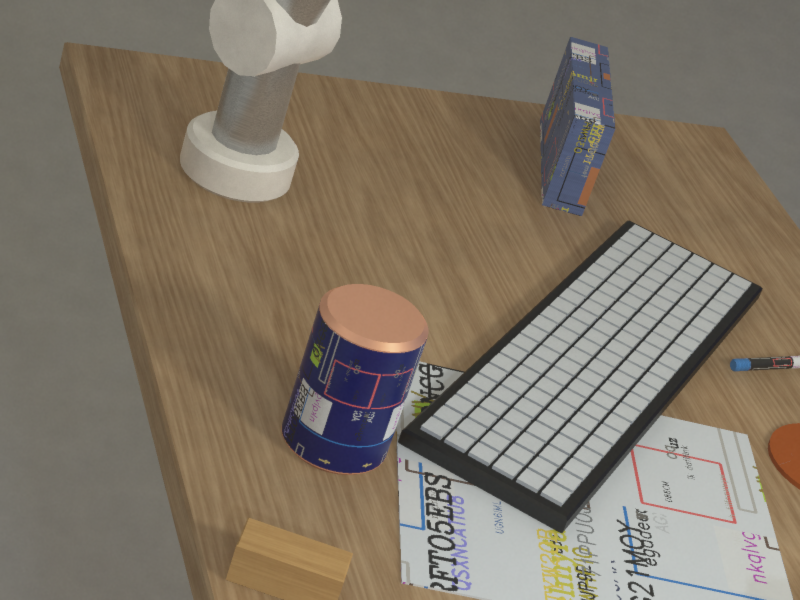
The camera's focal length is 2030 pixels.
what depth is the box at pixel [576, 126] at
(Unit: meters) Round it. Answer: 1.7
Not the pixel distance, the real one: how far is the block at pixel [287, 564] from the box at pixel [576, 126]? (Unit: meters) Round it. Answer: 0.6
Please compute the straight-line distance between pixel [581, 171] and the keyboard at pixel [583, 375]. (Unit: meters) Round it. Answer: 0.3
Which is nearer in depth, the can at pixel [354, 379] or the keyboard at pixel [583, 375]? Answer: can
